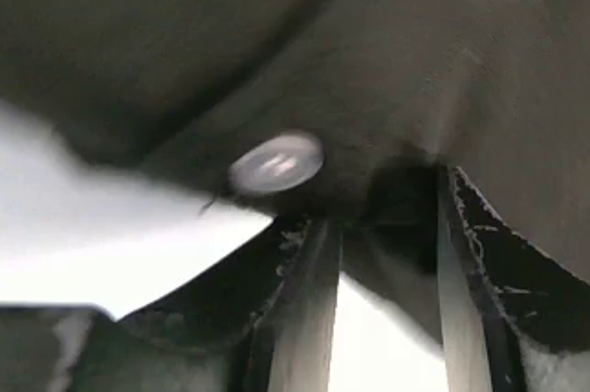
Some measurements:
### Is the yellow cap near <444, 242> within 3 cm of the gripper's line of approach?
I'd need a view that shows the yellow cap, and this one doesn't.

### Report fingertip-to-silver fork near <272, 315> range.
I can't tell, because I don't see any silver fork.

